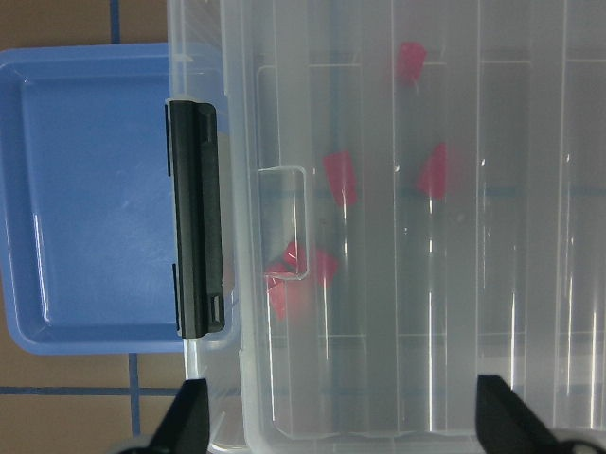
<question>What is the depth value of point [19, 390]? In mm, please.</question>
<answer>It's about 531 millimetres away.</answer>
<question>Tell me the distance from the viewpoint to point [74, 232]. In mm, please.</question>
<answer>Looks like 505 millimetres.</answer>
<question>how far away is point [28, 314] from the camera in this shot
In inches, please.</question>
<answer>It's roughly 19.9 inches from the lens.</answer>
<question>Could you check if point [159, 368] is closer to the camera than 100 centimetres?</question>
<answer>yes</answer>
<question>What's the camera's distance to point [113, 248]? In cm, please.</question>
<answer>50.6 centimetres, roughly.</answer>
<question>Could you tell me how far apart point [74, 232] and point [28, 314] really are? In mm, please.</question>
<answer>Somewhere around 109 millimetres.</answer>
